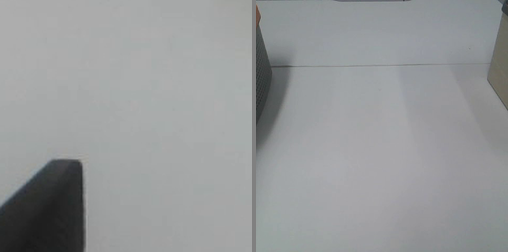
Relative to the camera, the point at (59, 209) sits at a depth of 10.6 cm.
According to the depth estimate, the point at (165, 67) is 43.6 cm from the camera.
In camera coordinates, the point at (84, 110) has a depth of 42.5 cm.
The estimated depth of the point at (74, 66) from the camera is 44.5 cm.
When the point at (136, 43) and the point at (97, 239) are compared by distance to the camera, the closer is the point at (97, 239).
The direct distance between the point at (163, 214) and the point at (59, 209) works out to 27.8 cm.
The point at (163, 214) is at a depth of 38.0 cm.
